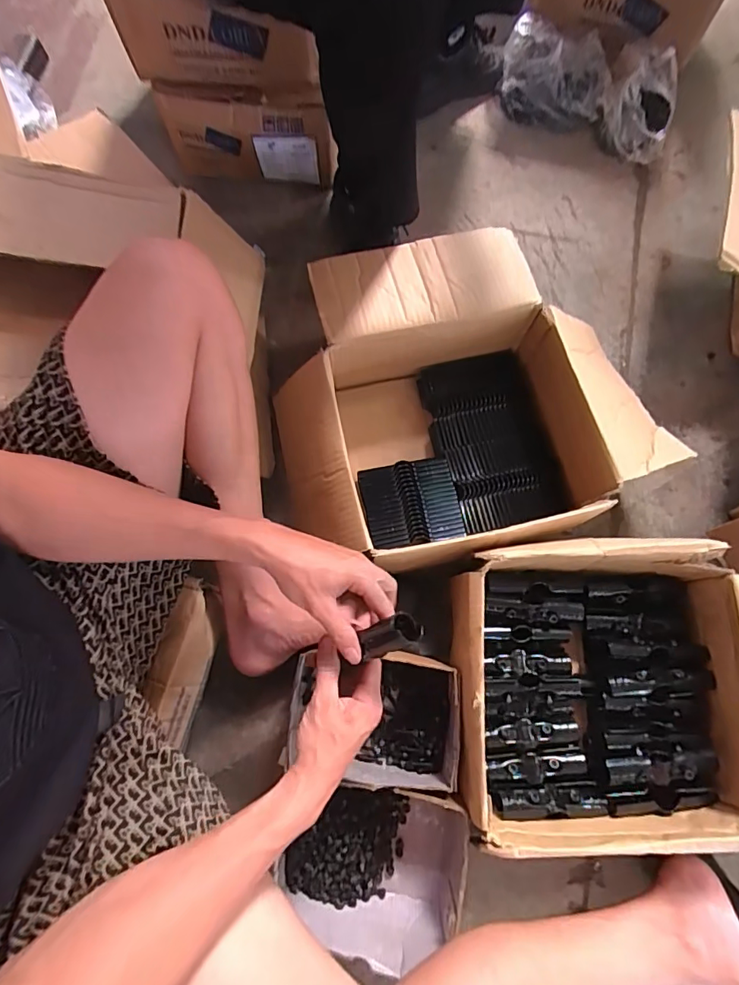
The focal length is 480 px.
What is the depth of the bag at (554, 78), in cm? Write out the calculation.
Endpoints: (535, 14), (535, 125)
Physical size ≈ 21.0 cm
Size in the image = 125 - 14 = 111 px
Distance from the camera = focal length · physical size / size in the image = 480 · 21.0 / 111 = 90.8 cm
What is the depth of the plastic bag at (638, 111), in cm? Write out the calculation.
Endpoints: (654, 45), (623, 160)
Physical size ≈ 22.0 cm
Size in the image = √((654 - 623)² + (160 - 45)²) = 119 px
Distance from the camera = focal length · physical size / size in the image = 480 · 22.0 / 119 = 88.7 cm
